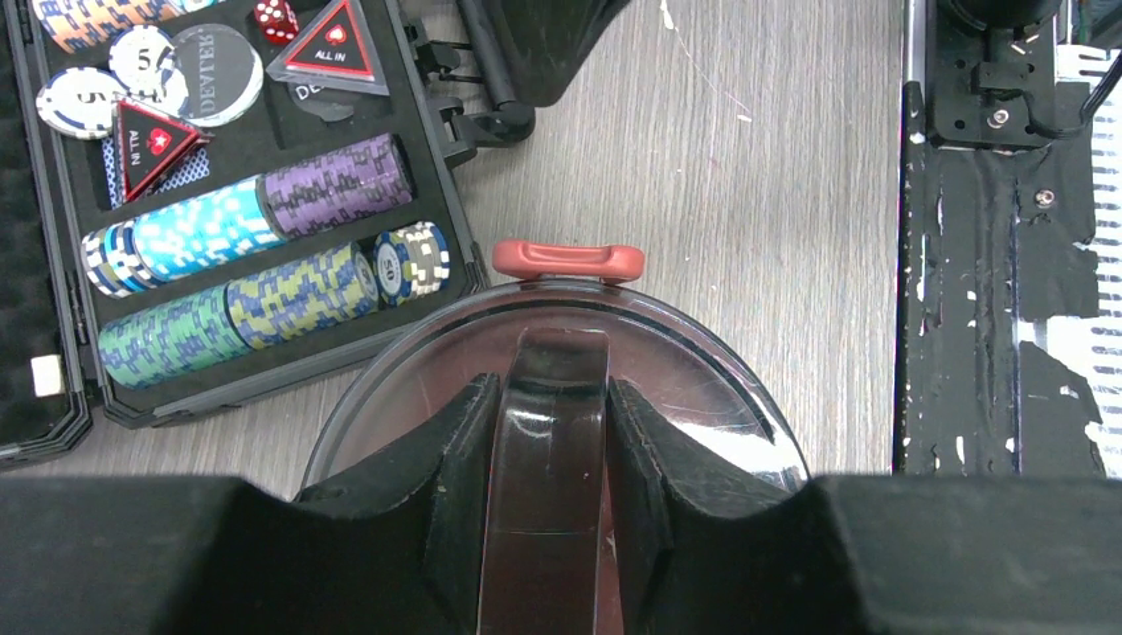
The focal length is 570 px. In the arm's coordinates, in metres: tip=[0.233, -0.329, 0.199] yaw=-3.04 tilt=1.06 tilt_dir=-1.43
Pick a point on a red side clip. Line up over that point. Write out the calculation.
Red side clip: at (569, 261)
Spot straight below the gripper: (551, 389)
Error right in the image ≈ 0.005 m
Error up in the image ≈ 0.031 m
Image right, in the arm's axes = (cos(yaw), sin(yaw)) = (cos(-3.04), sin(-3.04)) = (-0.995, -0.101)
Image up, in the arm's axes = (-sin(yaw), cos(yaw)) = (0.101, -0.995)
Move = error right × image right + error up × image up = 0.005 × (-0.995, -0.101) + 0.031 × (0.101, -0.995) = (-0.002, -0.031) m
Goal = tip + move = (0.233, -0.329) + (-0.002, -0.031) = (0.231, -0.360) m
Length of the move = √((-0.002)² + (-0.031)²) = 0.031 m
Already lined up (within 0.02 m)? 0.031 ≥ 0.02, so no
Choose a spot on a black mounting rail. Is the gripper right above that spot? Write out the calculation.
Black mounting rail: at (1006, 265)
Spot straight below the gripper: (551, 389)
Error right in the image ≈ 0.253 m
Error up in the image ≈ 0.085 m
Image right, in the arm's axes = (cos(yaw), sin(yaw)) = (cos(-3.04), sin(-3.04)) = (-0.995, -0.101)
Image up, in the arm's axes = (-sin(yaw), cos(yaw)) = (0.101, -0.995)
Move = error right × image right + error up × image up = 0.253 × (-0.995, -0.101) + 0.085 × (0.101, -0.995) = (-0.243, -0.110) m
Goal = tip + move = (0.233, -0.329) + (-0.243, -0.110) = (-0.010, -0.439) m
Length of the move = √((-0.243)² + (-0.110)²) = 0.267 m
Lined up (within 0.02 m)? 0.267 ≥ 0.02, so no
